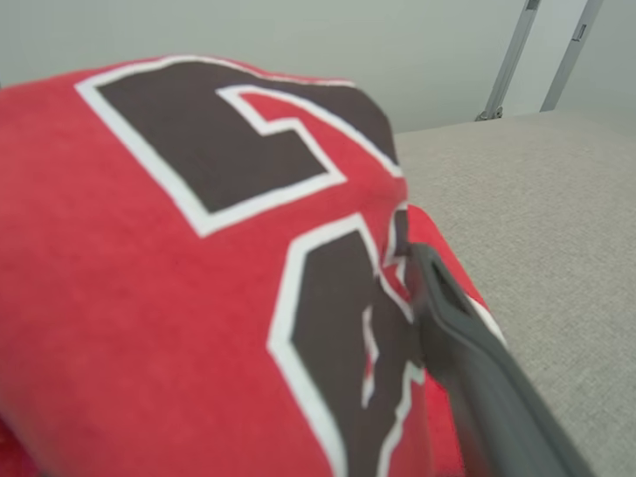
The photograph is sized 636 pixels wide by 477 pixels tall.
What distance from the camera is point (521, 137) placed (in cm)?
51.6

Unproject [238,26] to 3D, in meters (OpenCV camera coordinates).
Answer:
(-0.112, -0.294, 0.582)

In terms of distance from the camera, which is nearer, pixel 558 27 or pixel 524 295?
pixel 524 295

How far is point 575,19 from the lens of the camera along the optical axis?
0.904 meters

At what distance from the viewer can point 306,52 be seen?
0.671 m

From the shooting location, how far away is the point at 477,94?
40.30 inches

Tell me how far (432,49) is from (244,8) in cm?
43.0

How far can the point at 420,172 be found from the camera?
0.409 m

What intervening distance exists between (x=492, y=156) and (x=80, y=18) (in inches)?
19.05

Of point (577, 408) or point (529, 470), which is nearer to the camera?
point (529, 470)

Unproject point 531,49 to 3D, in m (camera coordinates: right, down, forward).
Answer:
(0.520, -0.462, 1.006)

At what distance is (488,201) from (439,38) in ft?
1.965

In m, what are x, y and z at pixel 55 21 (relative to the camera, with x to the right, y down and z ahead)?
(-0.289, -0.239, 0.457)

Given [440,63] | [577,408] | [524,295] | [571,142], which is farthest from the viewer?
[440,63]

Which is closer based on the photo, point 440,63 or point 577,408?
point 577,408

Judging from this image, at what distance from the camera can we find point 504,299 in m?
0.269

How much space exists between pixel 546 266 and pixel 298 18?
1.705 feet

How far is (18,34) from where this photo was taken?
44.4cm

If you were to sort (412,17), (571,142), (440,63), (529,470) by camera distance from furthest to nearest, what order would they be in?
(440,63) → (412,17) → (571,142) → (529,470)

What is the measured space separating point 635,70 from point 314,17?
26.79 inches

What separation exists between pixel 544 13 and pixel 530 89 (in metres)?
0.179

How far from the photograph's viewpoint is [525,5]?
0.933 m

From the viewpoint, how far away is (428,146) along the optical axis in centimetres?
47.3
